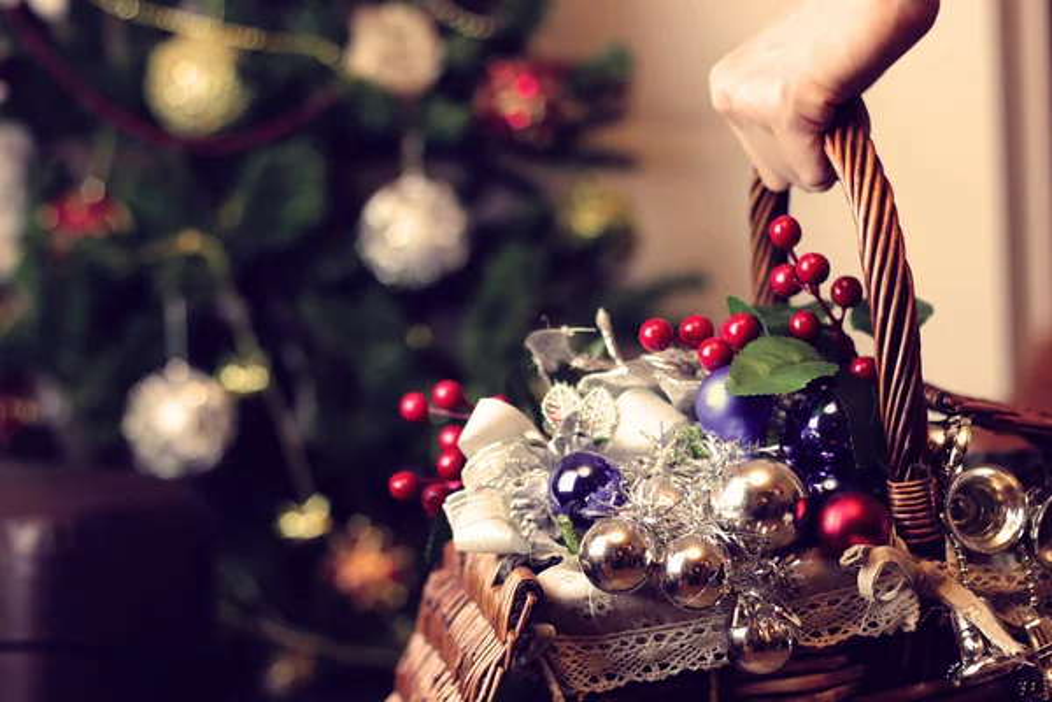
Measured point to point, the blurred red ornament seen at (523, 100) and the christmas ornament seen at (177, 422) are 0.38 metres apart.
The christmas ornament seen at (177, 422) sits 1.43 metres from the camera.
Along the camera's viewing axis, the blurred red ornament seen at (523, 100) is 1.50 metres out.
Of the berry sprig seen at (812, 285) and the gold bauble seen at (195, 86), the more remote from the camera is the gold bauble.
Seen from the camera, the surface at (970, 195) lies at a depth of 1.58 metres.
